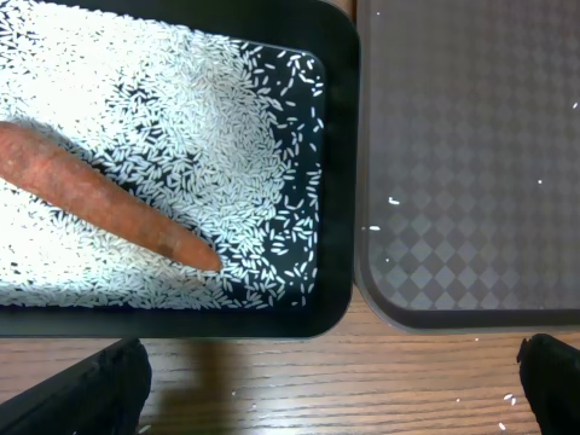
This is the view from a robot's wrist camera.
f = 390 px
Q1. Estimate how much forward motion is left before the fingertips draw level with the carrot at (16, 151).
A1. That'd be 10.5 cm.

Q2. Which way is the carrot from the gripper, left or right?
A2. Looks like left.

